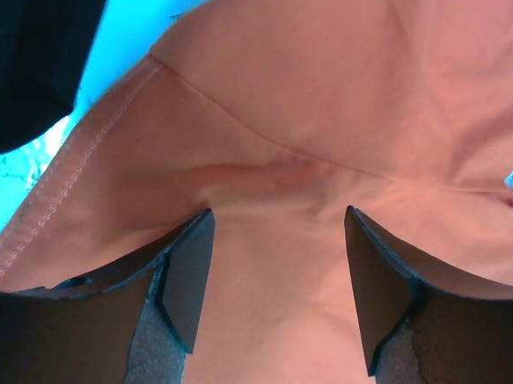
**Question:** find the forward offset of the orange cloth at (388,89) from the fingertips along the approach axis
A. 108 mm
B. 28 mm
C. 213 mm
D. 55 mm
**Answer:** D

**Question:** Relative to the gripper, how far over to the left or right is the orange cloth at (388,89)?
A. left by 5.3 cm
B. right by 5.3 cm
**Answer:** B

